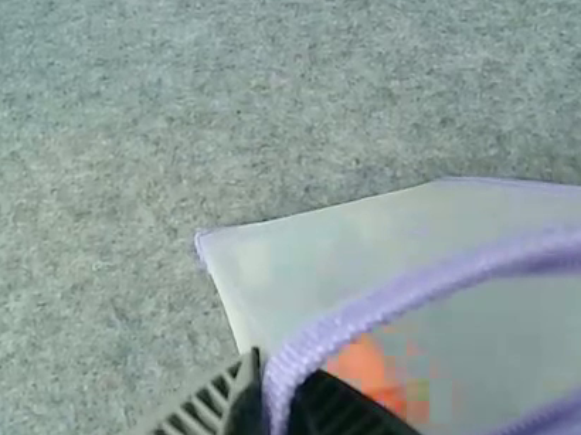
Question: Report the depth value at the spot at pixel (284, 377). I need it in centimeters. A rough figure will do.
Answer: Somewhere near 11 cm.

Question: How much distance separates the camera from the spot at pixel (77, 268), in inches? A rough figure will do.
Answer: Looks like 12 in.

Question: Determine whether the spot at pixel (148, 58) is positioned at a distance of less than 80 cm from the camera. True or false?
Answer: true

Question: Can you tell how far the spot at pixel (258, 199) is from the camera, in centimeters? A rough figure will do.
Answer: About 32 cm from the camera.

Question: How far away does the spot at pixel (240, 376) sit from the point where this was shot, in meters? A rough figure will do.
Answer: 0.12 m, roughly.

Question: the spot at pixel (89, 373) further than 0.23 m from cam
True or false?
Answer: true

